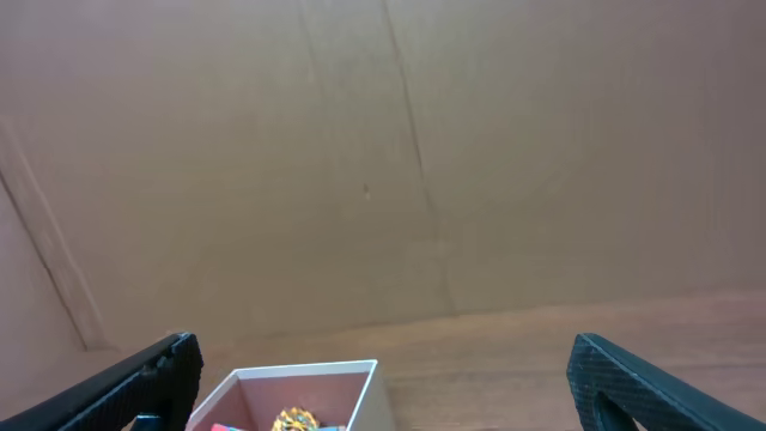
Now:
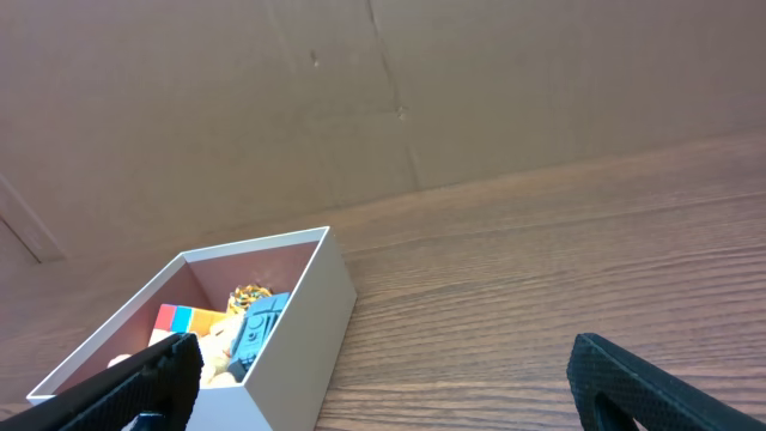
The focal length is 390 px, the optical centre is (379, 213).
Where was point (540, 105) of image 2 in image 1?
[572, 247]
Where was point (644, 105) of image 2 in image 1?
[672, 254]
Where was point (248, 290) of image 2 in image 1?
[293, 413]
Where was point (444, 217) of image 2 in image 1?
[480, 348]
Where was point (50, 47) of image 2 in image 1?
[147, 168]
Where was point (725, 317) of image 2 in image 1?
out of view
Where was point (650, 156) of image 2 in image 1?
[683, 302]
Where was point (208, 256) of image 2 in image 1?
[260, 376]
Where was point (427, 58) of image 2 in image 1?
[468, 199]
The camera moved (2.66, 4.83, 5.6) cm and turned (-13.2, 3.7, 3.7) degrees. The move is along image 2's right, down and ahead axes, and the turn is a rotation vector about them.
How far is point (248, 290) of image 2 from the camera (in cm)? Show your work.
In image 1: (293, 413)
Lens distortion: small
Without the rotation = (293, 413) rotated by (13.2, -3.7, -3.7) degrees = (284, 317)
Parallax in x = 284 - 248 = 36 px
Pixels from centre = 284 - 379 = -95 px
Depth = (focal length · move right - pixels from centre · move ahead) / parallax = (390 · 2.66 - (-95) · 5.6) / 36 = (1037.4 - (-532)) / 36 = 1569.4 / 36 = 43.6 cm
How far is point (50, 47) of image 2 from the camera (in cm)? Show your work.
In image 1: (147, 168)
Lens distortion: small
Without the rotation = (147, 168) rotated by (13.2, -3.7, -3.7) degrees = (92, 86)
Parallax in x = 92 - 50 = 42 px
Pixels from centre = 92 - 379 = -287 px
Depth = (focal length · move right - pixels from centre · move ahead) / parallax = (390 · 2.66 - (-287) · 5.6) / 42 = (1037.4 - (-1607.2)) / 42 = 2644.6 / 42 = 63.0 cm
